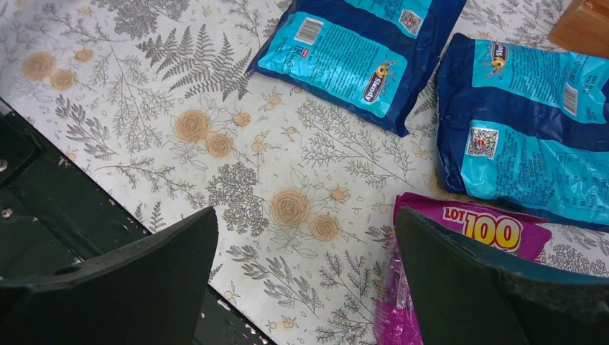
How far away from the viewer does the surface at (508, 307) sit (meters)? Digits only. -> 0.066
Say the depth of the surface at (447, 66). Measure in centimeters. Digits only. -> 34.4
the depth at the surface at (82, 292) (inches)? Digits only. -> 2.4
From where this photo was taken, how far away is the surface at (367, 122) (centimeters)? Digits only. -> 35.1
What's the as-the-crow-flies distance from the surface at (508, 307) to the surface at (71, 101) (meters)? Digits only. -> 0.452
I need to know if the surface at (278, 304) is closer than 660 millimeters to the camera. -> yes
